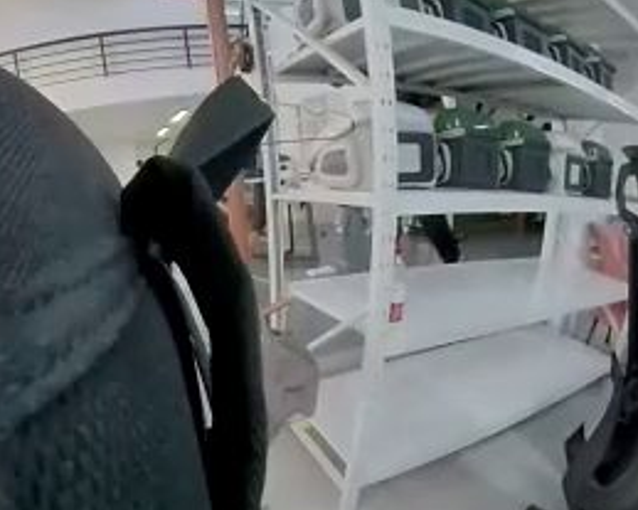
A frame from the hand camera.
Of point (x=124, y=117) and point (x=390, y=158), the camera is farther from point (x=124, y=117).
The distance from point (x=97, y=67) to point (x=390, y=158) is 6.4m.
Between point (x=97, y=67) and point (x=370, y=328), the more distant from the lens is point (x=97, y=67).
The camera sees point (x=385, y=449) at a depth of 1.2m.
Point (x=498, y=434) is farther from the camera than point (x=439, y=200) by 0.6m.
